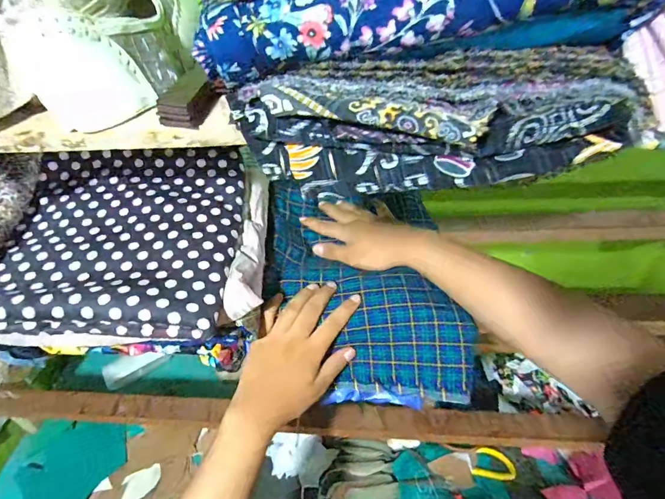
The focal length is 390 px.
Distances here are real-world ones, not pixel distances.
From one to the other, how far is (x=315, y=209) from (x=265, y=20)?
0.313 m

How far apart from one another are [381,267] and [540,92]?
23.6 cm

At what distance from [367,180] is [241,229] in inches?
7.77

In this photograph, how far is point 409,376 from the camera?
1.328 ft

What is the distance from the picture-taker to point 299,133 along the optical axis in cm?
24.4

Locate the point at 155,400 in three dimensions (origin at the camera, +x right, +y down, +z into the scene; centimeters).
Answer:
(-28.5, 24.1, 59.7)

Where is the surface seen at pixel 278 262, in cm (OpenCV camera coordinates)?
(-6.4, 1.5, 44.5)

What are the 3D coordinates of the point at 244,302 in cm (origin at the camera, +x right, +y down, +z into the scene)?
(-8.3, 4.9, 35.3)

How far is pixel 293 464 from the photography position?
0.740m

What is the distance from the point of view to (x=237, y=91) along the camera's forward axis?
24.6 centimetres

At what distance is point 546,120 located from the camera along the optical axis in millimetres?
232

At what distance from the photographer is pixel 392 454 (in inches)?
29.77

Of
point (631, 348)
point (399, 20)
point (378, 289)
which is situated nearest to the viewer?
point (399, 20)

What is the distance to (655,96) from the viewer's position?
281 mm

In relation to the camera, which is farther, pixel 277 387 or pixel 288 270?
pixel 288 270

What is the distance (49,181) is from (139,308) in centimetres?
23.0

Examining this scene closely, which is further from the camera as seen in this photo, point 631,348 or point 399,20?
point 631,348

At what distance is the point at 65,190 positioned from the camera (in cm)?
40.8

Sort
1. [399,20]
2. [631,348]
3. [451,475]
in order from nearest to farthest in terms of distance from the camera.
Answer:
1. [399,20]
2. [631,348]
3. [451,475]

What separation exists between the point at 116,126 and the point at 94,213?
0.134 meters

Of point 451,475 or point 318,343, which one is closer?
point 318,343

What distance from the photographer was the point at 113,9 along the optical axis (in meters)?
0.356

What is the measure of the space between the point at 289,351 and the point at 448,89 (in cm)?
26.7
